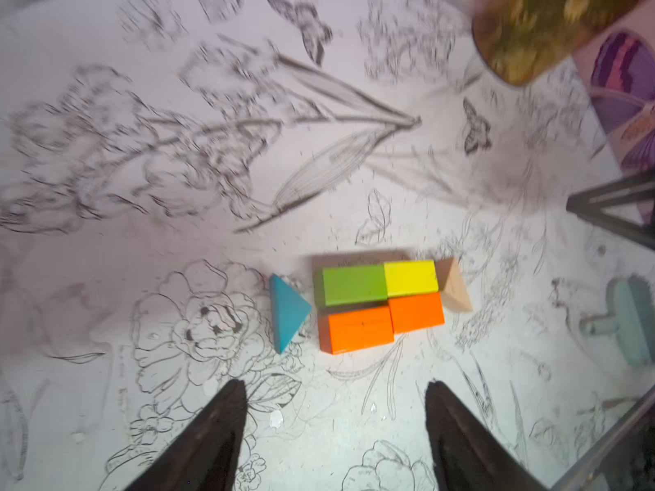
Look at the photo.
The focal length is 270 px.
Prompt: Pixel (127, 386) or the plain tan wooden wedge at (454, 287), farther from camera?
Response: The plain tan wooden wedge at (454, 287).

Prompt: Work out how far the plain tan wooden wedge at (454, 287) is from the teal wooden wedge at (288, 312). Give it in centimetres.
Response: Roughly 17.0 centimeters.

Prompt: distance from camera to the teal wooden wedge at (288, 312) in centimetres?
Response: Roughly 21.9 centimeters.

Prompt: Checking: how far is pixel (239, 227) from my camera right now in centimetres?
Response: Roughly 24.8 centimeters.

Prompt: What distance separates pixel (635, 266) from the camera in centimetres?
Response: Roughly 45.7 centimeters.

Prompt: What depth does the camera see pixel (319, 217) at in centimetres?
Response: Roughly 27.6 centimeters.

